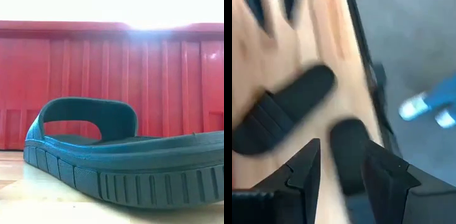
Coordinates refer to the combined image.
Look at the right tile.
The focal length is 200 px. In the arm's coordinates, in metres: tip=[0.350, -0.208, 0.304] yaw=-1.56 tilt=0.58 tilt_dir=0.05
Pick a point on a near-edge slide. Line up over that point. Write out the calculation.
Near-edge slide: pixel (349, 149)
Going straight down, the gripper lands at: (334, 158)
Error right in the picture ≈ 0.029 m
Error up in the picture ≈ 0.017 m
Picture right, in the arm's axes = (cos(yaw), sin(yaw)) = (cos(-1.56), sin(-1.56)) = (0.011, -1.000)
Picture up, in the arm's axes = (-sin(yaw), cos(yaw)) = (1.000, 0.011)
Move = error right × picture right + error up × picture up = 0.029 × (0.011, -1.000) + 0.017 × (1.000, 0.011) = (0.017, -0.029) m
Target = tip + move = (0.350, -0.208) + (0.017, -0.029) = (0.367, -0.237) m
Distance to move = √(0.017² + (-0.029)²) = 0.034 m
Lined up before moving (within 0.02 m)? 0.034 ≥ 0.02, so no
